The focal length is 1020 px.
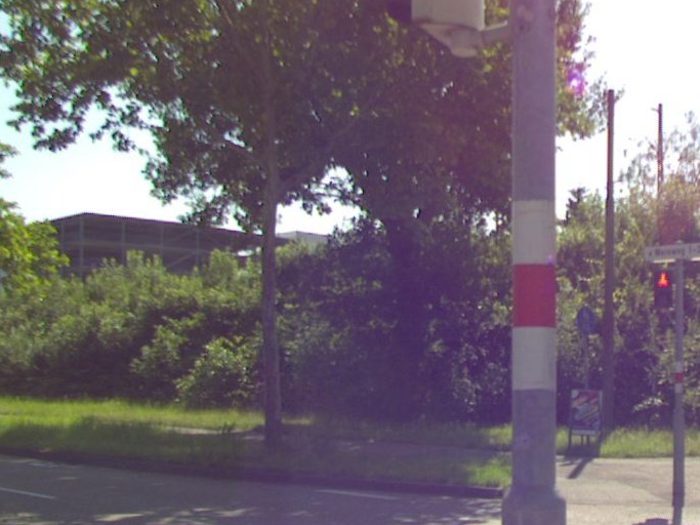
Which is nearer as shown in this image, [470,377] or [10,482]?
[10,482]

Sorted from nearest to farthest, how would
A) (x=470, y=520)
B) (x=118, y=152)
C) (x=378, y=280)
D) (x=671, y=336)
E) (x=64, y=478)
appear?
(x=470, y=520), (x=64, y=478), (x=118, y=152), (x=671, y=336), (x=378, y=280)

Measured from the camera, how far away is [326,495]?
15050mm

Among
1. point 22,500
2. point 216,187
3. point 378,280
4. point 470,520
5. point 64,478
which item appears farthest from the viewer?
point 378,280

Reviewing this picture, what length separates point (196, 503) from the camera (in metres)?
14.5

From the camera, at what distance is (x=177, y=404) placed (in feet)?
137

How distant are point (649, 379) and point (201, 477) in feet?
40.6

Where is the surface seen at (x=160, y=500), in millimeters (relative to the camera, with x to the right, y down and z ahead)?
(-2650, 3322, 15060)

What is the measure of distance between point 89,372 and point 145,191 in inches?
685

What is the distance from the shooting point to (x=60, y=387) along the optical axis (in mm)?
48189

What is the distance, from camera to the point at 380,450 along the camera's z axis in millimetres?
23919

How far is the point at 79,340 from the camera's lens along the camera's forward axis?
49.0m

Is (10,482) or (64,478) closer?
(10,482)

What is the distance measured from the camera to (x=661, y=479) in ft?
55.1

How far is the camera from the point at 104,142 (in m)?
21.6

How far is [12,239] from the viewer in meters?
34.8

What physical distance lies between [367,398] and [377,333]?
3370mm

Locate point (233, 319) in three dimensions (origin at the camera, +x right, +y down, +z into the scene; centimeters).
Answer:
(-468, 236, 4390)

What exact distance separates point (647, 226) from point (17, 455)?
20.6 m

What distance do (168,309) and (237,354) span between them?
32.7 ft

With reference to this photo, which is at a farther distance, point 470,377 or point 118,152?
point 470,377

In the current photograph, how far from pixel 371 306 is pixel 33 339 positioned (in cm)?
3284

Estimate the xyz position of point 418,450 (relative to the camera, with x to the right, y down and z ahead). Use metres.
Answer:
(1.62, 4.32, 23.99)
